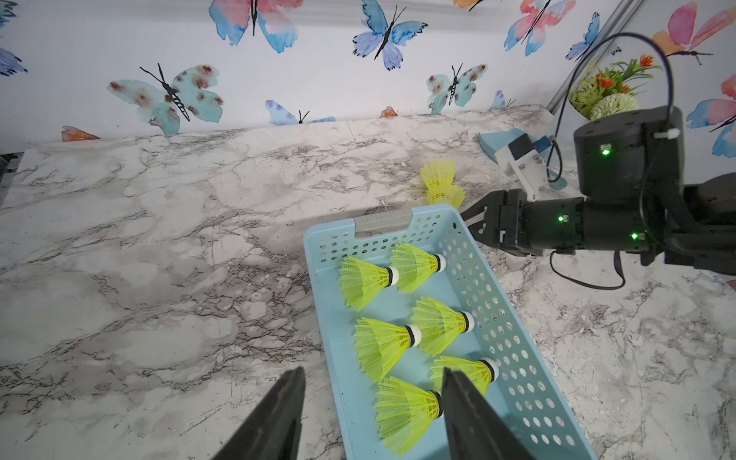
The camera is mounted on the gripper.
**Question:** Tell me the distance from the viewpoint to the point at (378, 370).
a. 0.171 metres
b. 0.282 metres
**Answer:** b. 0.282 metres

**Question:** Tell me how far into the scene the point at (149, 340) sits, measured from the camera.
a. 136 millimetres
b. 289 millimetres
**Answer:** b. 289 millimetres

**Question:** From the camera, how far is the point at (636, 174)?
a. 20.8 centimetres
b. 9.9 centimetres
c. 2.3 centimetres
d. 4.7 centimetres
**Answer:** a. 20.8 centimetres

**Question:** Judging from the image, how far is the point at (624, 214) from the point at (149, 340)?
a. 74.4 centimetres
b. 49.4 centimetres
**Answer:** b. 49.4 centimetres

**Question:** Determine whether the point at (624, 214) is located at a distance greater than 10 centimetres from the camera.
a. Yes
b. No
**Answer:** a. Yes

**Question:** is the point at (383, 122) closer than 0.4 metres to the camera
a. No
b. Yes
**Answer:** a. No

